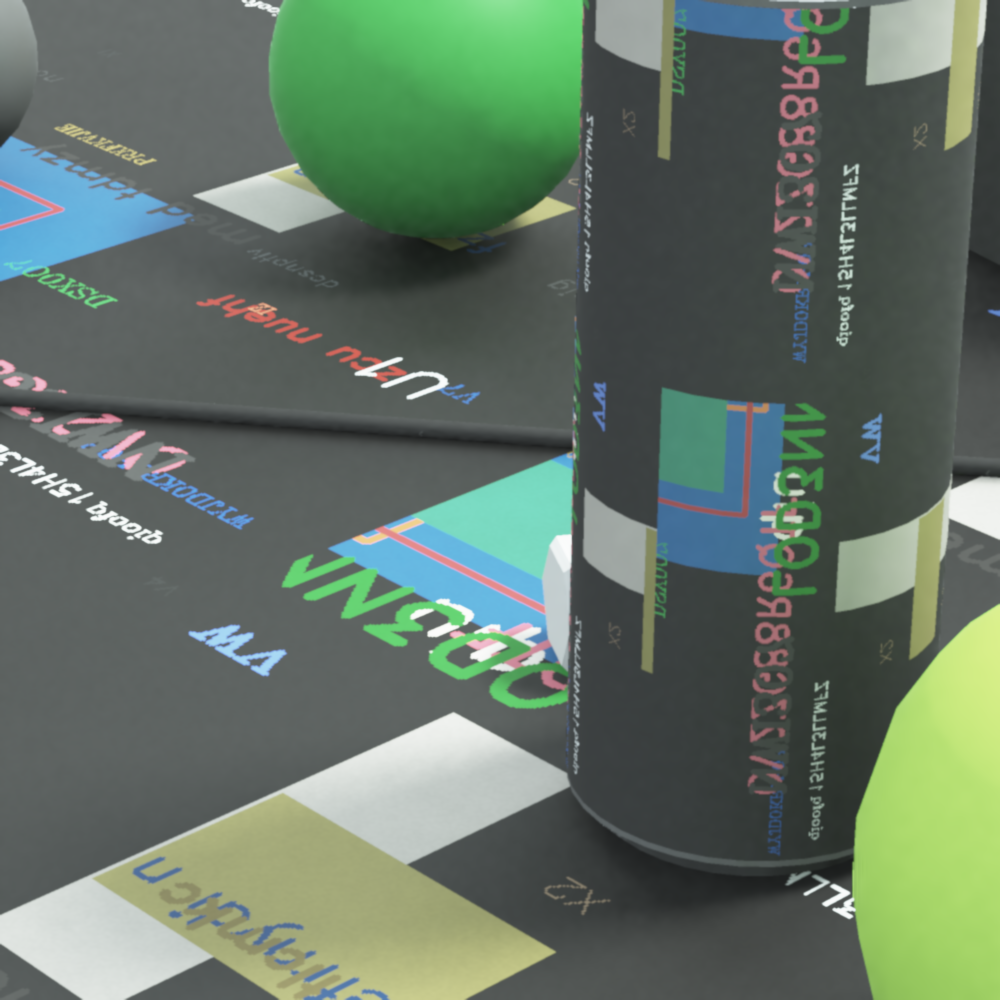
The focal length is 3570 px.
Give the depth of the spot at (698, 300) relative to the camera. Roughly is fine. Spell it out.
four hundred sixty-five millimetres

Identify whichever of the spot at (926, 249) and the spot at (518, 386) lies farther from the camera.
the spot at (518, 386)

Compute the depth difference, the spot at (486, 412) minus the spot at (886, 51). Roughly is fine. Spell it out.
one hundred ninety-seven millimetres

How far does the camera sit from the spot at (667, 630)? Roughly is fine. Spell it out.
four hundred eighty-eight millimetres

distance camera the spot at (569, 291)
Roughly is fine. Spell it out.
six hundred ninety-nine millimetres

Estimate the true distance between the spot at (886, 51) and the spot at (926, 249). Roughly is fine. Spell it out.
thirty millimetres

